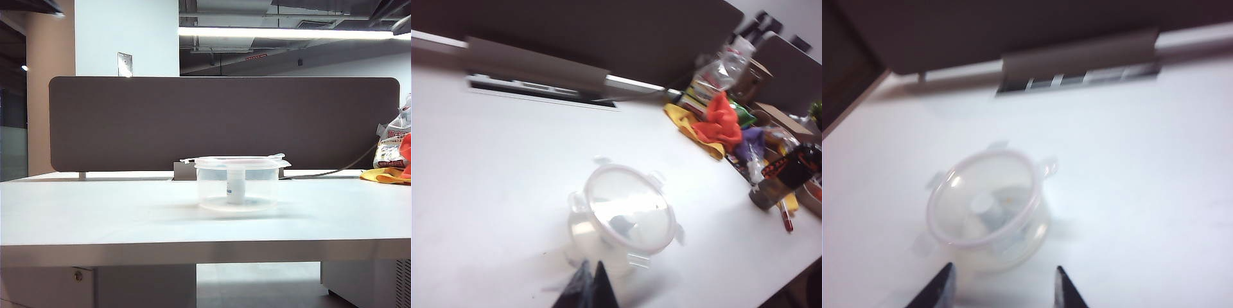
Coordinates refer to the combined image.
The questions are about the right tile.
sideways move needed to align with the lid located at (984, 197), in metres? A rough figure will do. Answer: left: 0.06
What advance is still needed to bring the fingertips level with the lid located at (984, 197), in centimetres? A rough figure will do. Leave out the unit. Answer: 24
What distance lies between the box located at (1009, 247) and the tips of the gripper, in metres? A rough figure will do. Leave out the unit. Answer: 0.32
